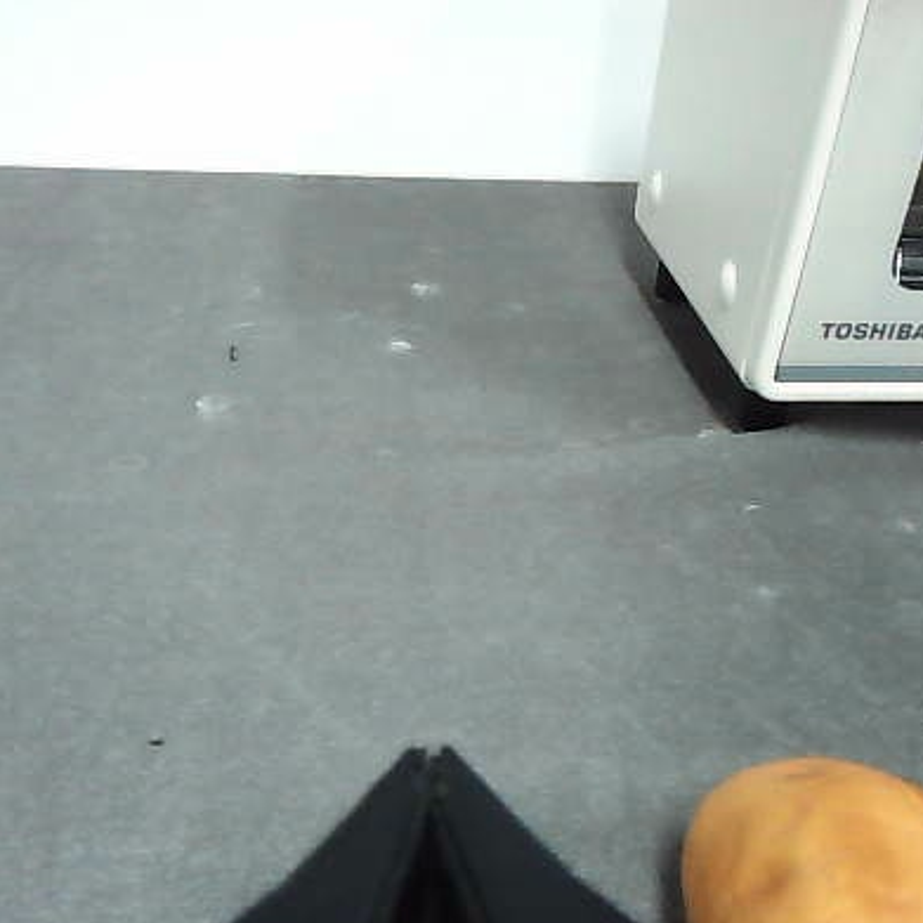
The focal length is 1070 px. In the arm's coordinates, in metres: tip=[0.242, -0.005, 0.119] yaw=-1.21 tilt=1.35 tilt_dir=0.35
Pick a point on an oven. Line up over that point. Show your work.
Oven: pixel (905, 187)
Going straight down, the gripper lands: below the picture
Gap right in the picture ≈ 0.163 m
Gap up in the picture ≈ 0.292 m
Picture right, in the arm's axes = (cos(yaw), sin(yaw)) = (cos(-1.21), sin(-1.21)) = (0.353, -0.936)
Picture up, in the arm's axes = (-sin(yaw), cos(yaw)) = (0.936, 0.353)
Move = gap right * picture right + gap up * picture up = 0.163 * (0.353, -0.936) + 0.292 * (0.936, 0.353) = (0.331, -0.049) m
New position = tip + move = (0.242, -0.005) + (0.331, -0.049) = (0.573, -0.054) m
Length of the move = sqrt(0.331^2 + (-0.049)^2) = 0.335 m
Lined up already (within 0.02 m)? 0.335 >= 0.02, so no
